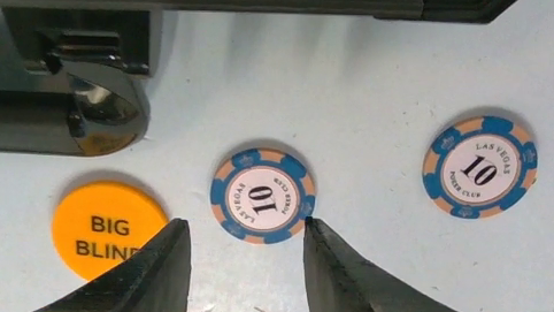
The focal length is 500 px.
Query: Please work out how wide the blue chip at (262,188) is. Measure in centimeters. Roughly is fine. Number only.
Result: 4
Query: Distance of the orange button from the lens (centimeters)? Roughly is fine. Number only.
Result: 20
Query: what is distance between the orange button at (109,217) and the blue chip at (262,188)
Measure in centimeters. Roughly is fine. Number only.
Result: 6
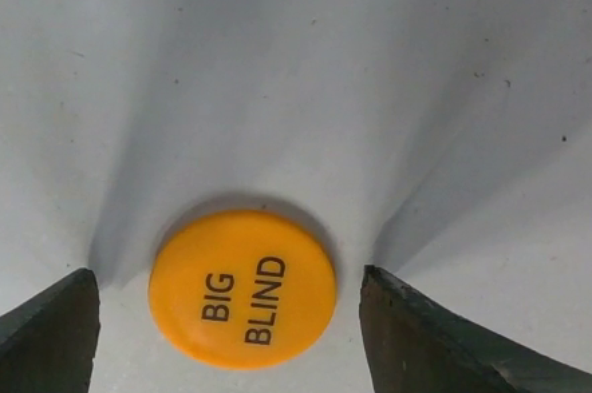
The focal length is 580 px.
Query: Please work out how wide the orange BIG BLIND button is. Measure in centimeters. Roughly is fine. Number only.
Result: 5
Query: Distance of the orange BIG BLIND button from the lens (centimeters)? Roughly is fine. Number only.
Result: 15
